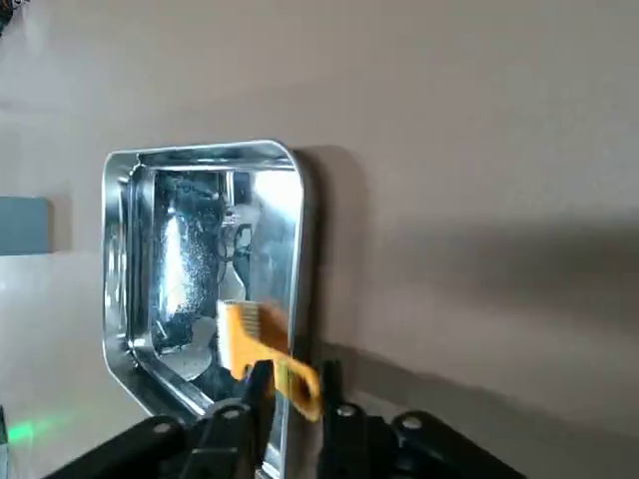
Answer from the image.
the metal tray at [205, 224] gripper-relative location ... 74 mm to the left, 53 mm up and 125 mm forward.
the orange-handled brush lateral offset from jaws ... 31 mm to the left.
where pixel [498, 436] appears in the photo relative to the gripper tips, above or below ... Below.
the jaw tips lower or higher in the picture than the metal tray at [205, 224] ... Lower.
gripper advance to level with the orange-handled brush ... 41 mm.
